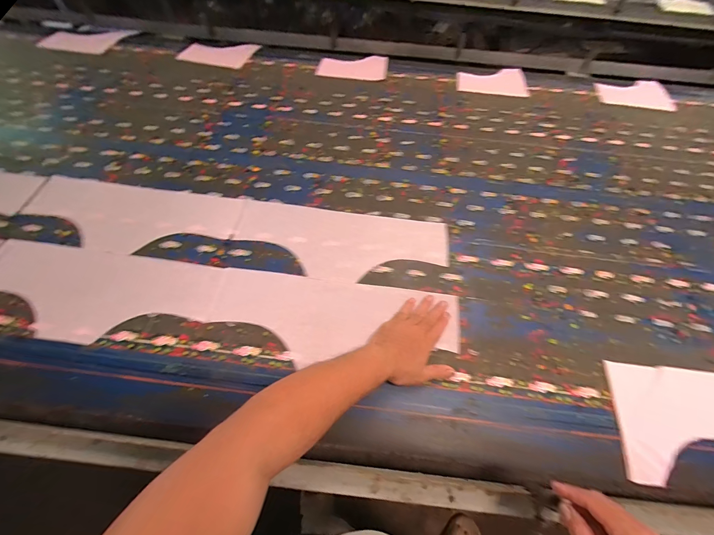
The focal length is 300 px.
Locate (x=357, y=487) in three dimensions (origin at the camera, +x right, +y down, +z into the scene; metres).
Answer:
(0.001, 0.348, 0.481)

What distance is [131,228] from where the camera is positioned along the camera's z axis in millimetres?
898

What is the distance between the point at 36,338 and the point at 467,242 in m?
0.876

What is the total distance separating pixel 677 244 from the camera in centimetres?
72.6

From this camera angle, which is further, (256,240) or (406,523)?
(406,523)

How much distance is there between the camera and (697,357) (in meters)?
0.583

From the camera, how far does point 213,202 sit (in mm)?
745

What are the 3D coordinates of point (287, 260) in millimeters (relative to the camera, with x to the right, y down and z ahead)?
(-148, -16, 649)

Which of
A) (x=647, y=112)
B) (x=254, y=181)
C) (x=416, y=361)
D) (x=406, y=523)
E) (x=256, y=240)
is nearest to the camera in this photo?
(x=416, y=361)

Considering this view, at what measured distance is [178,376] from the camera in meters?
0.526

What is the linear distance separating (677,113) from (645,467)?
1.169 m

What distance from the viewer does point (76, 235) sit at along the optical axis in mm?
698

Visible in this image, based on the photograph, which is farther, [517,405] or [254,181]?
[254,181]

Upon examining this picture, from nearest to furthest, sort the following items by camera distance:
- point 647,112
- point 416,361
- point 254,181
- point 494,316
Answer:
1. point 416,361
2. point 494,316
3. point 254,181
4. point 647,112

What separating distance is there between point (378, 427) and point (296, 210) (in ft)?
1.611

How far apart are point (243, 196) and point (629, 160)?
3.576 feet

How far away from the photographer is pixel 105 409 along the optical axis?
0.505 m

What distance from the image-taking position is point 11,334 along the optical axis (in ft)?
1.913

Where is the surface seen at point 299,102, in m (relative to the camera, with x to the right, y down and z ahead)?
(-0.186, -0.531, 0.979)

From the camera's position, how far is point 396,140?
878mm

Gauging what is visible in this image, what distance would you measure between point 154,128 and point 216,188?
320 mm

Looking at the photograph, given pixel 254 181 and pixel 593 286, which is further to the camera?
pixel 254 181

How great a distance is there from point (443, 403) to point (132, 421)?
52.8 centimetres
